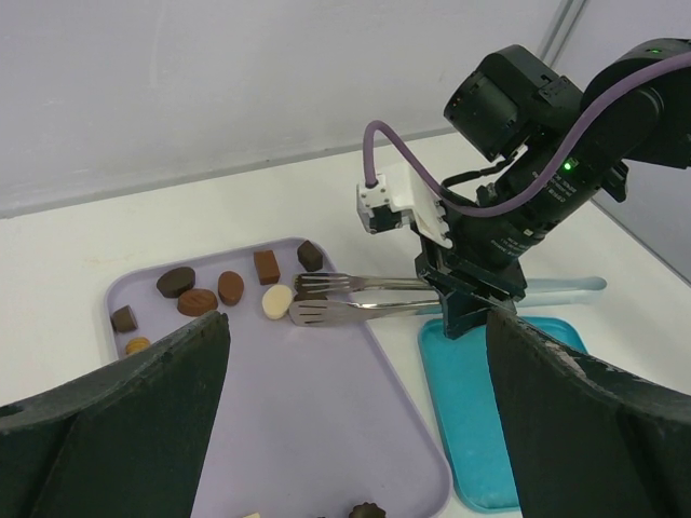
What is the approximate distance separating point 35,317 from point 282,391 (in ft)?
0.745

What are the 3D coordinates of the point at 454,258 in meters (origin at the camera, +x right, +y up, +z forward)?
(0.082, 0.000, 0.349)

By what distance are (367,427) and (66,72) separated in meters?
0.431

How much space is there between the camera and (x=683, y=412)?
2.60 inches

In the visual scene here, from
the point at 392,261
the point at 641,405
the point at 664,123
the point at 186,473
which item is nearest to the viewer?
the point at 641,405

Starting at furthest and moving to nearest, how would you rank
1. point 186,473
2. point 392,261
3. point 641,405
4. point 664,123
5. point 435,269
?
point 392,261
point 435,269
point 664,123
point 186,473
point 641,405

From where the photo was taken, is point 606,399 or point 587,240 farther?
point 587,240

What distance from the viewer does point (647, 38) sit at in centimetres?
65.1

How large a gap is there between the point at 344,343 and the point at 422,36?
17.23 inches

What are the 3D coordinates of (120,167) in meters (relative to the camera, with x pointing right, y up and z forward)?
(-0.258, 0.105, 0.543)

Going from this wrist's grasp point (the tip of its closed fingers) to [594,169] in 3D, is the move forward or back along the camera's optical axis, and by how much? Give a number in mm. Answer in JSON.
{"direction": "forward", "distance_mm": 143}

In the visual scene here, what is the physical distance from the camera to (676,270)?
2.235 feet

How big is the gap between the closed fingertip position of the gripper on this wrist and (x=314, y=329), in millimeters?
311

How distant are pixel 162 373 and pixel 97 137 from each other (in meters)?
0.492

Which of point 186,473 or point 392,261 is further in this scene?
point 392,261

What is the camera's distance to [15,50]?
0.416 meters

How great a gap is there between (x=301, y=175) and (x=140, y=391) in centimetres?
54.1

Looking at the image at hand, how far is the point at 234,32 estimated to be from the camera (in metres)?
0.501

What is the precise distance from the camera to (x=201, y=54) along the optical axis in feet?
1.639

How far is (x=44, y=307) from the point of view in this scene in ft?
1.392

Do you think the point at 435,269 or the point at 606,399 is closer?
the point at 606,399

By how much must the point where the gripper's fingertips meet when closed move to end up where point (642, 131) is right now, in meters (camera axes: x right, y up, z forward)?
(0.168, 0.093, 0.111)

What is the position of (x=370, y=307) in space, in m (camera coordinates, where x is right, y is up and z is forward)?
(0.026, -0.048, 0.466)

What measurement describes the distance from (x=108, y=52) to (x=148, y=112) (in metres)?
0.074

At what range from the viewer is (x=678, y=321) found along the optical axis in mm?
560

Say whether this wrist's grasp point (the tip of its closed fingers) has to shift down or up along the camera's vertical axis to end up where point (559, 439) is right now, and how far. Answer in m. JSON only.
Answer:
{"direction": "down", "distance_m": 0.018}

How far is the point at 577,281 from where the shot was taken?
571mm
